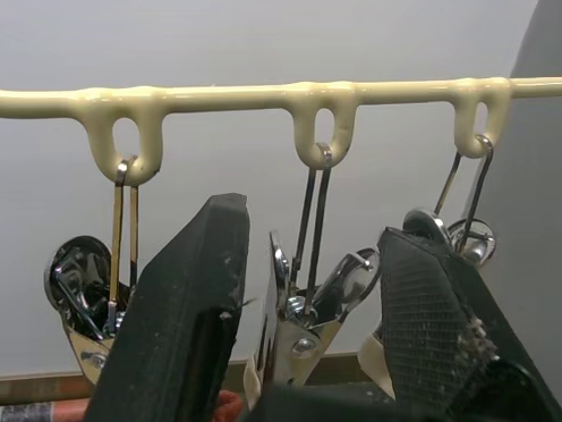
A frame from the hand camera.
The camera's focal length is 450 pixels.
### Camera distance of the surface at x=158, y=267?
Approx. 7.5 centimeters.

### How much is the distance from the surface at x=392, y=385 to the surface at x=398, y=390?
Approx. 0.2 centimeters.

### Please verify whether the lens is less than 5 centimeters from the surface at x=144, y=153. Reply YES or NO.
NO.

